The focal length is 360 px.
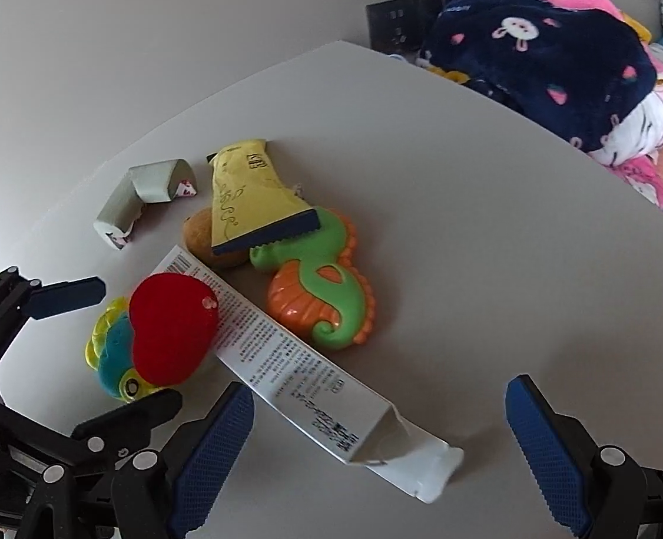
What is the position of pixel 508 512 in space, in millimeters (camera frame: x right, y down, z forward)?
(64, 92, 100)

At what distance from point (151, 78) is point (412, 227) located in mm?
317

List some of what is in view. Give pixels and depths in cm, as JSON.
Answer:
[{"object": "dark blanket", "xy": [545, 62], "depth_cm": 27.5}, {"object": "long white carton", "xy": [292, 356], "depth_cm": 12.9}]

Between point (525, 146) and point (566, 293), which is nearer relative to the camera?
point (566, 293)

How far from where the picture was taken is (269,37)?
0.34 meters

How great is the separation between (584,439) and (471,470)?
0.06 meters

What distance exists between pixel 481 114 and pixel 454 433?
0.22 metres

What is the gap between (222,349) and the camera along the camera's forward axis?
0.448 feet

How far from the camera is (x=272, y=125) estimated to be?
27.4cm

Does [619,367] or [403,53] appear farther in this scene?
[403,53]

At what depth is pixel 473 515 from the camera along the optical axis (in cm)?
10.4

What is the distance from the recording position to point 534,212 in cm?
17.5

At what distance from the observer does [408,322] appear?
0.15 m

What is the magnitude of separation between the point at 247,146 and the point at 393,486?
0.21 m

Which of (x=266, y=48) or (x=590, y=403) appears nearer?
(x=590, y=403)

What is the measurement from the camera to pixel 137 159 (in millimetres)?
302

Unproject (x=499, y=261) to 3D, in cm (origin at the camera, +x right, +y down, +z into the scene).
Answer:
(8.1, -0.5, 16.2)

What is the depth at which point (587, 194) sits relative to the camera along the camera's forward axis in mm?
174
